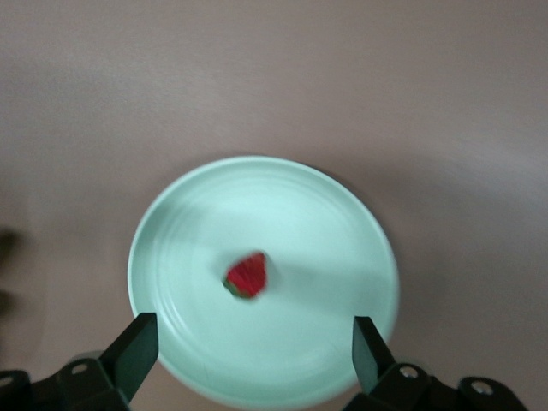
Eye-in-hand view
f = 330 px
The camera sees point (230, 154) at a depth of 25.1 cm.
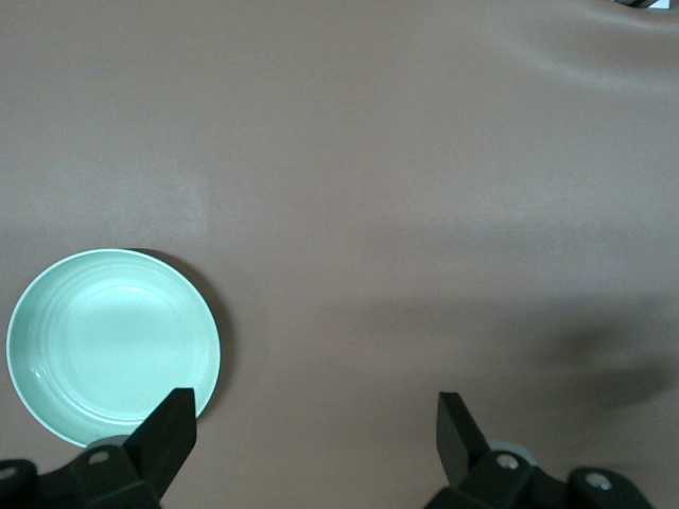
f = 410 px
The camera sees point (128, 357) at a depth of 40.9 cm.
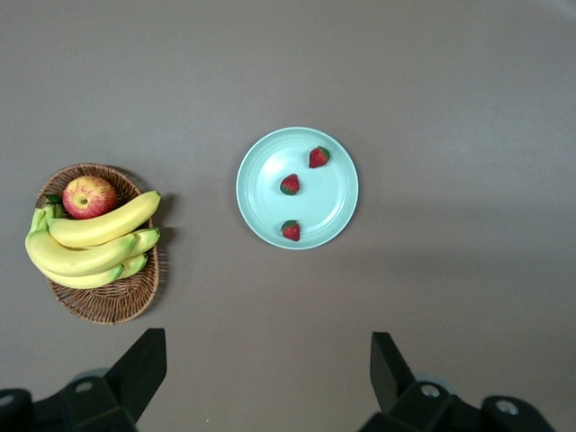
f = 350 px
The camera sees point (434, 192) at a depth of 58.0 cm.
